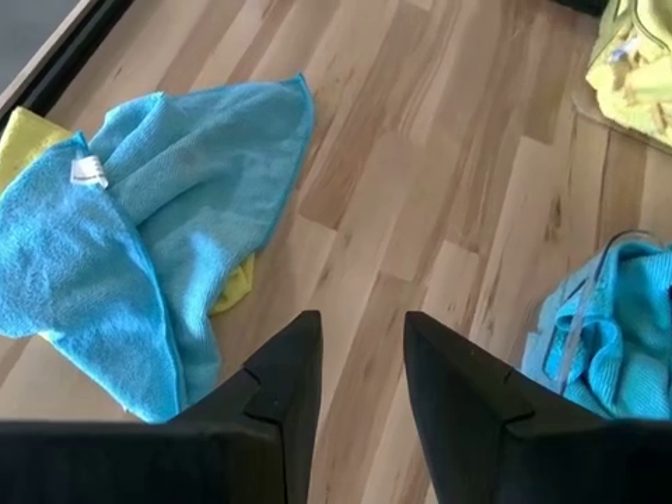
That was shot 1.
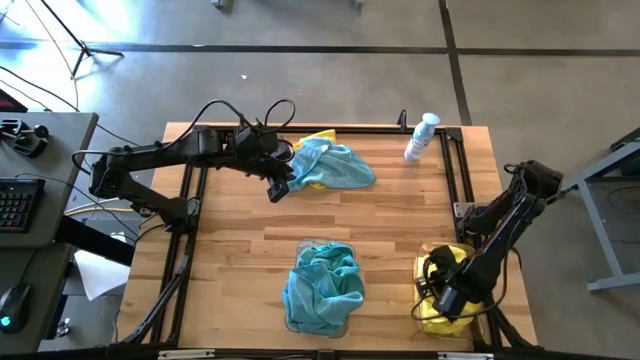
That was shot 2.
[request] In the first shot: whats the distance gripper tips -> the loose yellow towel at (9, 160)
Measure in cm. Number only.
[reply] 36.0
